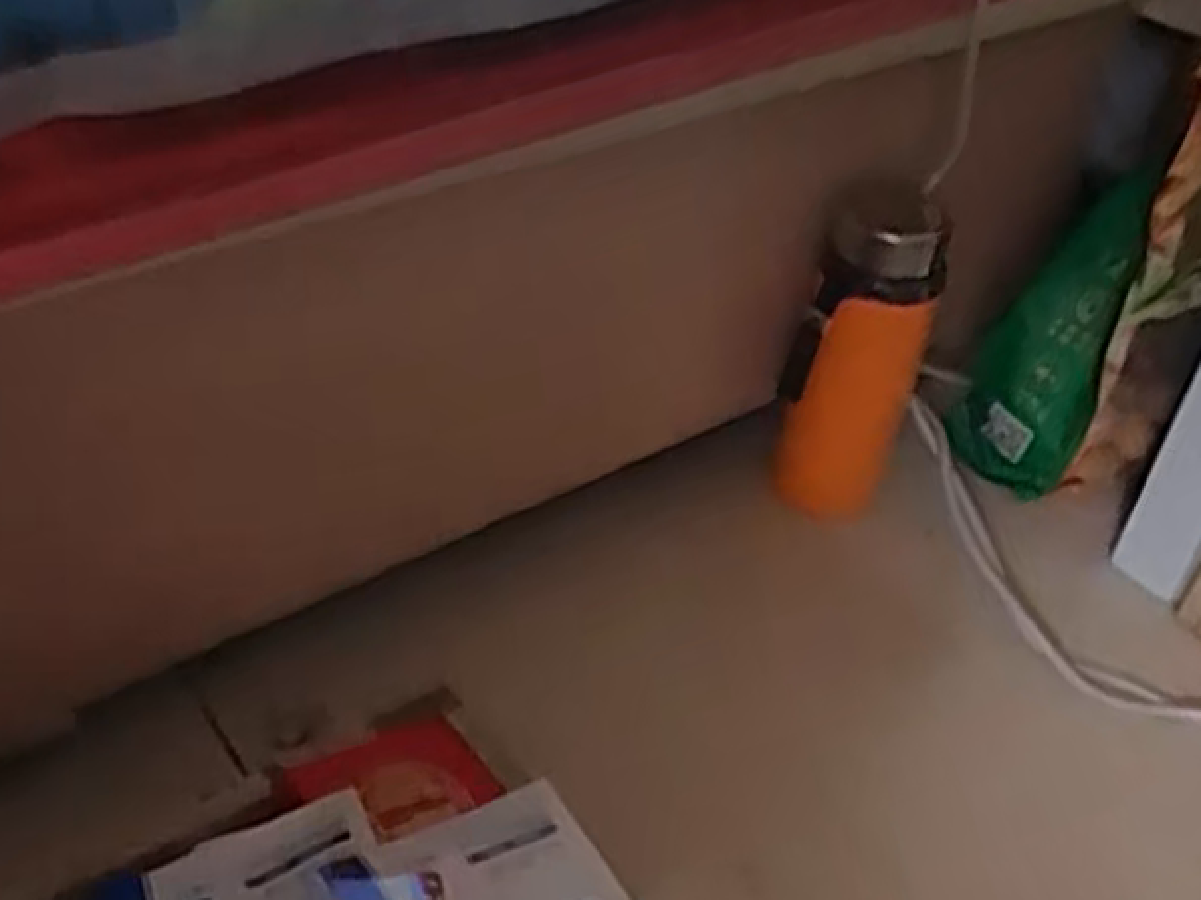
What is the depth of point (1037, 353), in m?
0.828
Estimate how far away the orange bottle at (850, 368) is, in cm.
82.2
